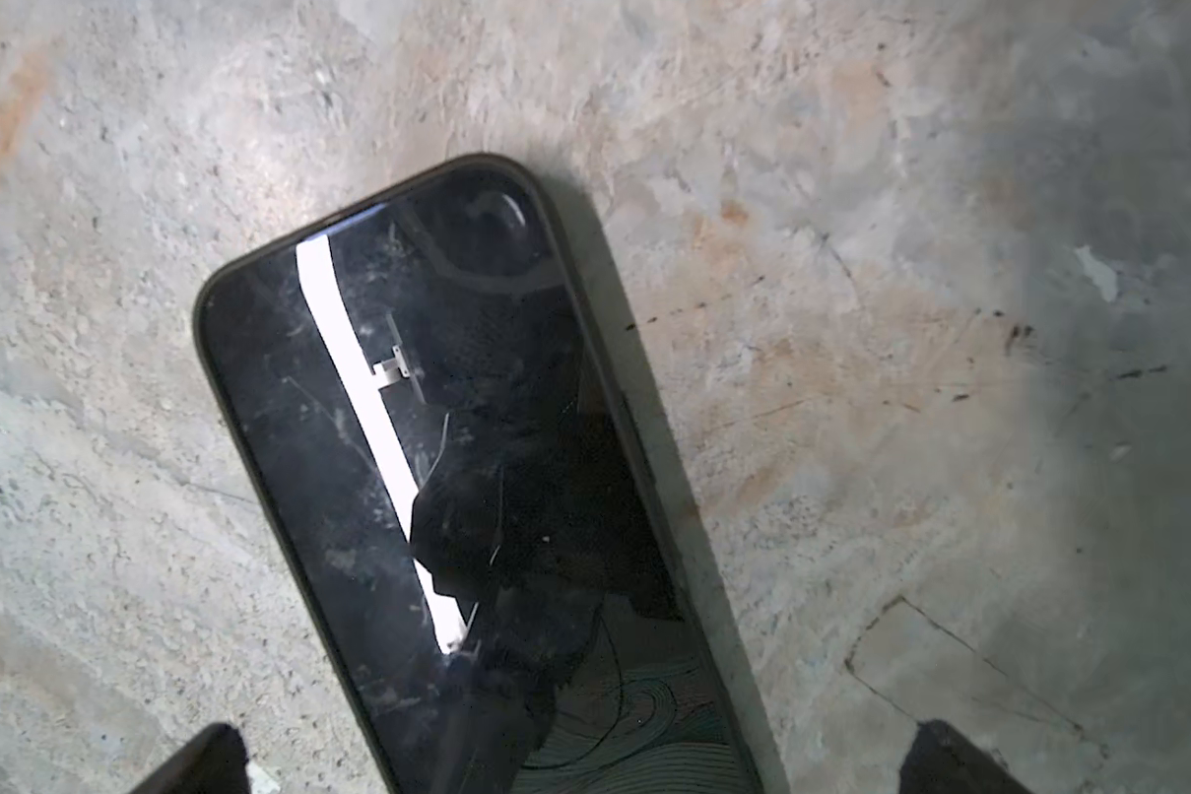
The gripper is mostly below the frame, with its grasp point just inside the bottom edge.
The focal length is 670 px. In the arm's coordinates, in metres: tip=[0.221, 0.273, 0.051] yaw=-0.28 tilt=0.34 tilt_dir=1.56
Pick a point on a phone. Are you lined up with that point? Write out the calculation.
Phone: pixel (399, 350)
Where the gripper would land: (578, 626)
Offset right in the image ≈ -0.034 m
Offset up in the image ≈ 0.052 m
Image right, in the arm's axes = (cos(yaw), sin(yaw)) = (cos(-0.28), sin(-0.28)) = (0.961, -0.276)
Image up, in the arm's axes = (-sin(yaw), cos(yaw)) = (0.276, 0.961)
Move = offset right × image right + offset up × image up = -0.034 × (0.961, -0.276) + 0.052 × (0.276, 0.961) = (-0.018, 0.059) m
Target = tip + move = (0.221, 0.273) + (-0.018, 0.059) = (0.203, 0.332) m
Distance to move = √((-0.018)² + 0.059²) = 0.062 m
Lined up (within 0.02 m)? 0.062 ≥ 0.02, so no
